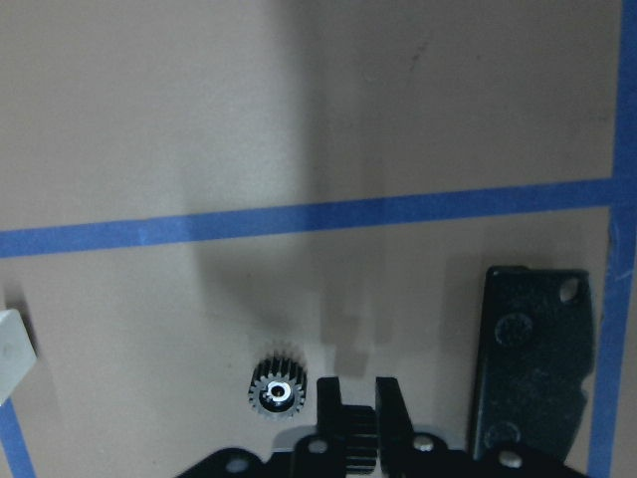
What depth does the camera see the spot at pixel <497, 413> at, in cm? I'd say 17.3 centimeters.
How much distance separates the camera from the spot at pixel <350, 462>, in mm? 142 millimeters.
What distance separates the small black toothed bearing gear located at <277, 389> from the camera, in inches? The camera is 7.0 inches from the small black toothed bearing gear located at <277, 389>.
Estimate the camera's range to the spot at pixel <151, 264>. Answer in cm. Somewhere near 16.8 centimeters.
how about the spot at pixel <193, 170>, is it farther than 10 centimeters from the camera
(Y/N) Y
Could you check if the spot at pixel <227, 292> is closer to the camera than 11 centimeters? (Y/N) N
